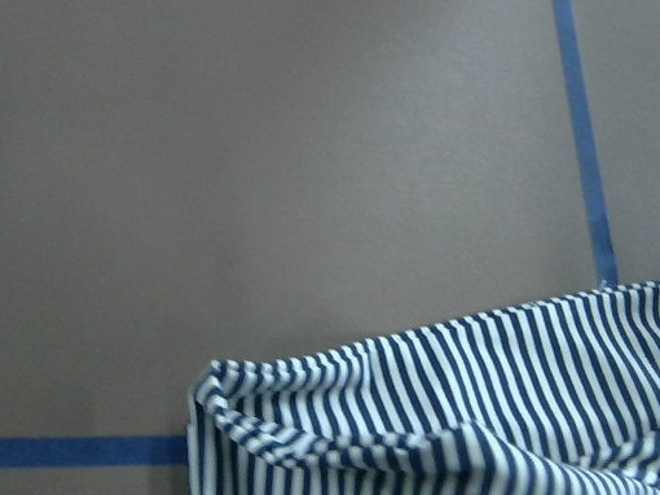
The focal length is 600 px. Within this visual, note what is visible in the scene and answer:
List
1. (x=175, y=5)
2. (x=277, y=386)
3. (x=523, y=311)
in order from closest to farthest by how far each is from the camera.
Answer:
(x=277, y=386), (x=523, y=311), (x=175, y=5)

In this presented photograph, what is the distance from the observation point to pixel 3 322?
0.702 feet

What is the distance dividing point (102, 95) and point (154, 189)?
4.7cm

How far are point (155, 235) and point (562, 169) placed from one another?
176 mm

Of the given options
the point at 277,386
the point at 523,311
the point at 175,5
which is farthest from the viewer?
the point at 175,5

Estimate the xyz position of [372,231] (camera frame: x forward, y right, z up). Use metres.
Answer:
(0.245, 0.017, 0.007)

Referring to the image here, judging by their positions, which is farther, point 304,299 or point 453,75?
point 453,75

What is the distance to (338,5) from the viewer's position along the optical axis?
274 millimetres

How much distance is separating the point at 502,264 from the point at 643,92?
117 millimetres

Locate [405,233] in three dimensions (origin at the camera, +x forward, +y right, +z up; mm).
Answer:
(247, 31, 6)

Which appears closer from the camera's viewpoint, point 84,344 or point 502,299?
point 84,344

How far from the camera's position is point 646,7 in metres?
0.30

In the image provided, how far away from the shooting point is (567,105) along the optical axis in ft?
0.91

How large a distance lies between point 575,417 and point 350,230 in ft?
0.36

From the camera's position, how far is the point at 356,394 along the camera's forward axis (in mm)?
223

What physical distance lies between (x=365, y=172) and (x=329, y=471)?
117mm

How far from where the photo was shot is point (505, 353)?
0.23 m

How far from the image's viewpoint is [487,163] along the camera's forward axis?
0.859ft

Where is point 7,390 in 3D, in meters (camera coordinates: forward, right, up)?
(0.208, -0.112, -0.050)

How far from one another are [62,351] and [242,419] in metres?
0.07

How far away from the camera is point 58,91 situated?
0.795 ft

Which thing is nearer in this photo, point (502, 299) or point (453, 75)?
point (502, 299)

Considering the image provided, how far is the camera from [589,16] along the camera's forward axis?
0.29m
